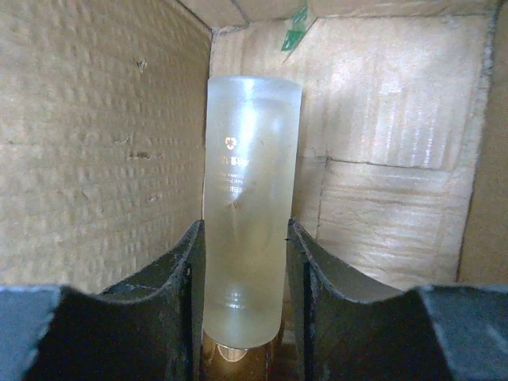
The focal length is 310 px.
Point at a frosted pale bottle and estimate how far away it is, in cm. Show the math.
Location: (252, 114)
Edges: (242, 347), (255, 77)
Span in the image = √((255 - 242)² + (347 - 77)²) = 270 px
Actual span ≈ 12.4 cm
Distance from the camera = focal length × actual span / span in the image = 310 × 12.4 / 270 = 14.2 cm
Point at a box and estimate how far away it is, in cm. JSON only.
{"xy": [402, 78], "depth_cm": 16.9}
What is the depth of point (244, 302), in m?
0.143
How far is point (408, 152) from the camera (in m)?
0.171
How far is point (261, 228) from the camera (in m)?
0.143
